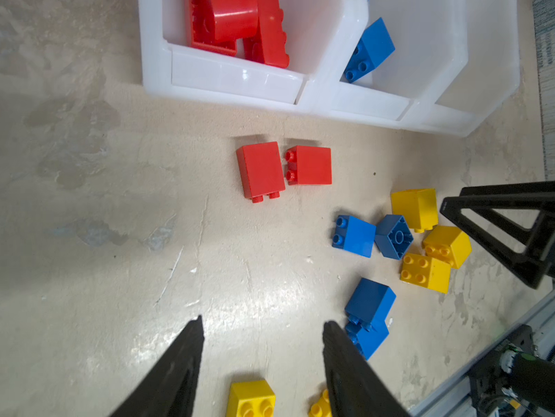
Question: So how far away from us is the blue lego at (355, 232) in this picture? Give it in centimetres.
Answer: 22.8

Question: Can you estimate how wide the blue lego at (355, 232) actually is? Give it in centimetres.
Answer: 4.2

Question: Compute the norm of the vector from the yellow brick at (425, 271) to the blue brick at (394, 238). Give it in centimetres.
Answer: 5.5

Question: Give the depth of the blue brick at (394, 238) relative to the camera. Give it in centimetres.
Answer: 24.5

Question: To pick up the yellow brick at (425, 271), how wide is it across? Give it in centimetres.
Answer: 3.2

